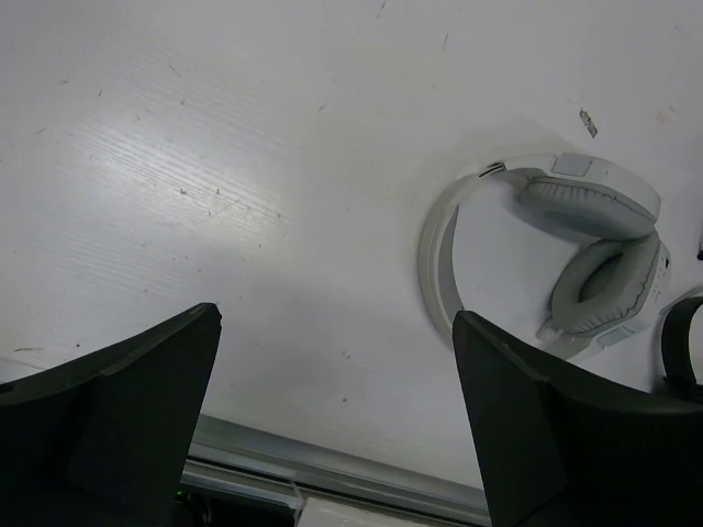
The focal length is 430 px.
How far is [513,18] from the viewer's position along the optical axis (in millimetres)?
405

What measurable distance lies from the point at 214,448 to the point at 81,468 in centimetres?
31.4

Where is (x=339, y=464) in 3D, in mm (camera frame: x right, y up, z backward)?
(-10, -177, -386)

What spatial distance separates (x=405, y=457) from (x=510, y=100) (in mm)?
352

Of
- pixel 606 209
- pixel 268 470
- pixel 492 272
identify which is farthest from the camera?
pixel 492 272

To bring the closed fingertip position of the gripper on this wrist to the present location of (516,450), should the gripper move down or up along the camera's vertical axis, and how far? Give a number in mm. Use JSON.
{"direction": "down", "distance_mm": 22}

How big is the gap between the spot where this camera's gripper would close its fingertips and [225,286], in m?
0.220

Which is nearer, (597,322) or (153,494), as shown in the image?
(153,494)

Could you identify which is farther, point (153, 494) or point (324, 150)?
point (324, 150)

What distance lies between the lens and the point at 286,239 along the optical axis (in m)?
0.359

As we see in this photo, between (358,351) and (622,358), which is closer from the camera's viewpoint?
(358,351)

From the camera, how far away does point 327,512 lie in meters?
0.378

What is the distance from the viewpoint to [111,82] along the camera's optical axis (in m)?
0.315

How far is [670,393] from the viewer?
17.83 inches

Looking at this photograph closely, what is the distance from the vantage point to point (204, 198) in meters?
0.339

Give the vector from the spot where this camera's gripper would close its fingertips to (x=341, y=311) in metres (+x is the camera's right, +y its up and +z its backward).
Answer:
(-0.003, -0.021, -0.226)

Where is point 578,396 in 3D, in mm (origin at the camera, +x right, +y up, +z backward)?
(37, -21, -70)

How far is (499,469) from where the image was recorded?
0.334ft

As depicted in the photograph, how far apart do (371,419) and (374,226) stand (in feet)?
0.572

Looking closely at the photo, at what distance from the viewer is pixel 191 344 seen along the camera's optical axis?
127mm

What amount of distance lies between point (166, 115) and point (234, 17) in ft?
0.313

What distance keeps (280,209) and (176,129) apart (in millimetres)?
100

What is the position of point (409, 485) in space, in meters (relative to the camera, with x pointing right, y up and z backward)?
(0.055, -0.207, -0.406)

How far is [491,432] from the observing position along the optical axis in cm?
10.7

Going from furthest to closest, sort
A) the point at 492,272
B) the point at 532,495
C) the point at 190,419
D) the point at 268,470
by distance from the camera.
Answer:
the point at 492,272
the point at 268,470
the point at 190,419
the point at 532,495

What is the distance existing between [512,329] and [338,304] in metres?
0.180

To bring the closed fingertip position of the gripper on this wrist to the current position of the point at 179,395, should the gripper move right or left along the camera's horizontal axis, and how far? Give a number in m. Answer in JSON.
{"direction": "left", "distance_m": 0.041}
